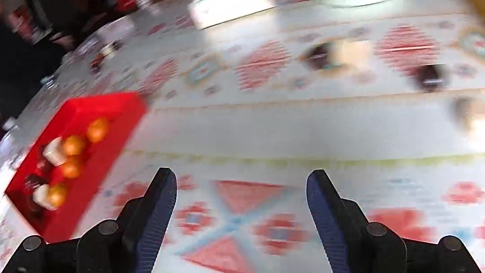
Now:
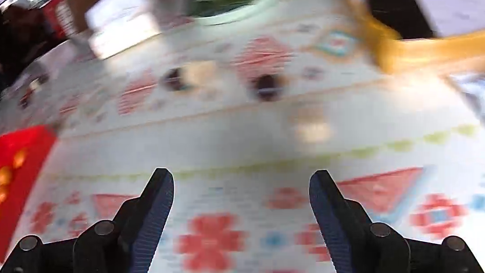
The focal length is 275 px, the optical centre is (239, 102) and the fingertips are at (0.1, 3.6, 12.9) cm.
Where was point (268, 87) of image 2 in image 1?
[434, 78]
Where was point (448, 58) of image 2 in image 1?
out of view
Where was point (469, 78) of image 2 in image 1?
out of view
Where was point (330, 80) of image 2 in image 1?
[483, 79]
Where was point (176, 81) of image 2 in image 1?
[321, 59]
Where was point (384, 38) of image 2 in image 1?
out of view
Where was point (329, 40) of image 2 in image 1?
[470, 40]
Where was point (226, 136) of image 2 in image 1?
[392, 125]
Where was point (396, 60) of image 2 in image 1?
out of view
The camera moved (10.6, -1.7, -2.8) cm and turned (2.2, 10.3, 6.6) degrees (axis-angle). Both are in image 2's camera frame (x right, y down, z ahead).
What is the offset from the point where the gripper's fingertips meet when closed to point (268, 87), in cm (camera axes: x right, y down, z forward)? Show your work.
Same point in image 1: (434, 78)
Lens distortion: too large to triangulate
Estimated depth ≈ 28.0 cm
Right of the camera = (x − centre x) × depth ÷ focal length = (268 − 239) × 28.0 ÷ 275 = 3.0 cm
Down from the camera = (y − centre y) × depth ÷ focal length = (87 − 102) × 28.0 ÷ 275 = -1.5 cm
Offset = (right, down, depth) − fingertips = (3.0, -1.5, 28.0) − (0.1, 3.6, 12.9) = (2.9, -5.1, 15.1) cm
Between the fingers? no
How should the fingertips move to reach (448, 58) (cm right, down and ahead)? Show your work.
Same point in image 1: out of view, so can't triangulate
Estimated depth ≈ 19.8 cm
Right of the camera ≈ 19.3 cm
Down from the camera ≈ -4.1 cm
Offset = (right, down, depth) − fingertips = (19.3, -4.1, 19.8) − (0.1, 3.6, 12.9) = (19.2, -7.7, 6.9) cm
Between the fingers? no
